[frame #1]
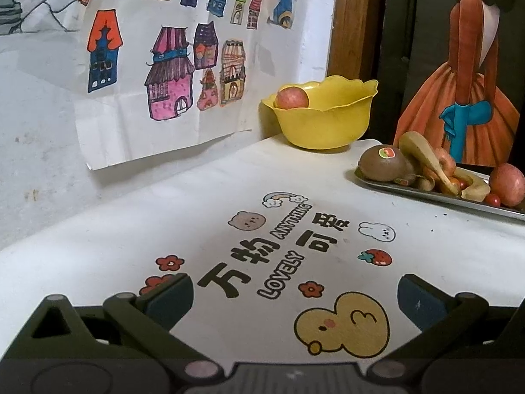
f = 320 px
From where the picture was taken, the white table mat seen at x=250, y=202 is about 34.9 cm away.
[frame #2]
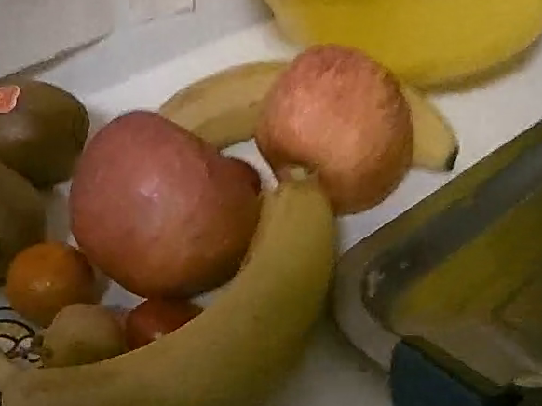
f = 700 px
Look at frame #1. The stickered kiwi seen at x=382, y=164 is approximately 6.7 cm in width.
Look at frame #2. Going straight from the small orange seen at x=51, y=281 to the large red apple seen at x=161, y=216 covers 5.4 cm.
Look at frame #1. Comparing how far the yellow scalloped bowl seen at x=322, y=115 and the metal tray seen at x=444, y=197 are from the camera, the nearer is the metal tray.
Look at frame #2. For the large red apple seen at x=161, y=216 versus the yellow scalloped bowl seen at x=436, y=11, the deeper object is the yellow scalloped bowl.
